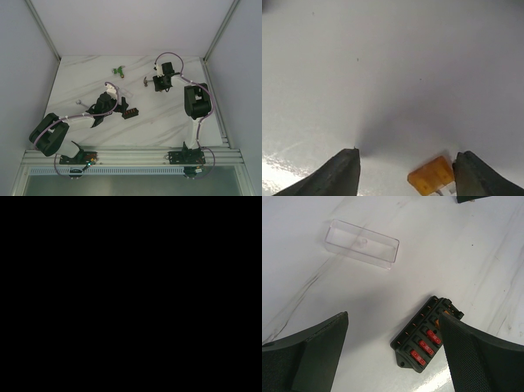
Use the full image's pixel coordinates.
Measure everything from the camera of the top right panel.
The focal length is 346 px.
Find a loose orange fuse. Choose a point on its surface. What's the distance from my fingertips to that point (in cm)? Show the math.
Where the fingertips would meet: pixel (400, 157), depth: about 14.9 cm
Loose orange fuse: pixel (430, 177), depth: about 15.4 cm
Forward = object depth - fingertip depth = 15.4 - 14.9 = 0.5 cm
Right of the fingertips: about 1.3 cm
Down from the fingertips: about 1.0 cm
Total distance = sqrt(forward^2 + right^2 + down^2) = sqrt(0.5^2 + 1.3^2 + 1.0^2) = 1.7 cm
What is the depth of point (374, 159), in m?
0.155
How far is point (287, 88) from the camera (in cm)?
14.7
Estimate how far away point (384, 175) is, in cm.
15.7
